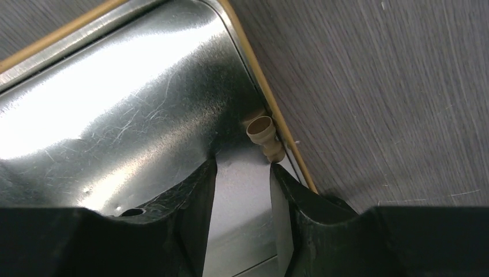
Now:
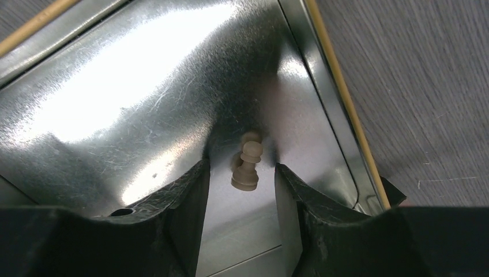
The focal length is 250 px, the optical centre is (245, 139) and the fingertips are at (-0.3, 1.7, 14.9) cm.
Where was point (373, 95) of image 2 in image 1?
[341, 120]
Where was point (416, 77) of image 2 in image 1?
[377, 106]
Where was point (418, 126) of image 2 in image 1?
[379, 151]
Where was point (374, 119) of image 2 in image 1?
[341, 141]
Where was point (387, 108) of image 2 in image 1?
[353, 133]
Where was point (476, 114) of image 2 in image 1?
[425, 143]
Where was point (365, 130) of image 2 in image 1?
[333, 152]
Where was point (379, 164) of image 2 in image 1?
[345, 184]
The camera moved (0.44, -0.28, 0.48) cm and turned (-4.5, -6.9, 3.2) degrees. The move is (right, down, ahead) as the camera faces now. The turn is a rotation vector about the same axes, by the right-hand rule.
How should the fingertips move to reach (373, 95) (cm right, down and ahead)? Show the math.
Same point in image 1: (341, 120)
Lens distortion: small
With the camera's turn undone = (341, 120) rotated by (4.5, 6.9, -3.2) degrees = (377, 92)
Shift in x = 377 − 373 = 4 px, too small to triangulate
Depth by eye ≈ 14.7 cm
Right of the camera = (x − centre x) × depth / focal length = (373 − 245) × 14.7 / 250 = 7.5 cm
Down from the camera = (y − centre y) × depth / focal length = (95 − 139) × 14.7 / 250 = -2.6 cm
Offset = (right, down, depth) − fingertips = (7.5, -2.6, 14.7) − (-0.3, 1.7, 14.9) = (7.8, -4.3, -0.2) cm
Between the fingers? no
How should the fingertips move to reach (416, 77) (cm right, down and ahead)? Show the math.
Same point in image 1: (377, 106)
Lens distortion: small
With the camera's turn undone = (377, 106) rotated by (4.5, 6.9, -3.2) degrees = (418, 73)
Shift in y = 73 − 77 = -4 px, too small to triangulate
Depth by eye ≈ 14.4 cm
Right of the camera = (x − centre x) × depth / focal length = (416 − 245) × 14.4 / 250 = 9.8 cm
Down from the camera = (y − centre y) × depth / focal length = (77 − 139) × 14.4 / 250 = -3.6 cm
Offset = (right, down, depth) − fingertips = (9.8, -3.6, 14.4) − (-0.3, 1.7, 14.9) = (10.1, -5.3, -0.5) cm
Between the fingers? no
